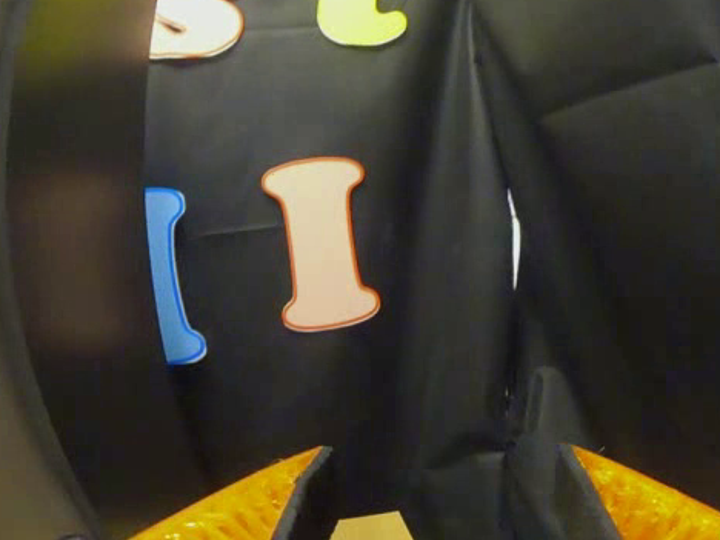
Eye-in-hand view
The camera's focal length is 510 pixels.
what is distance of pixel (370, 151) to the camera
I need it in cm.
81.9 centimetres.
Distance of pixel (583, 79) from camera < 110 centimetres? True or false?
True.
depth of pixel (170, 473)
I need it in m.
0.491 metres.
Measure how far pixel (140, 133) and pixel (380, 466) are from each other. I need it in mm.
758 millimetres.
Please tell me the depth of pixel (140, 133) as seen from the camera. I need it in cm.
51.9 centimetres.
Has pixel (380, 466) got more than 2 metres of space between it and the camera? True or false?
False.
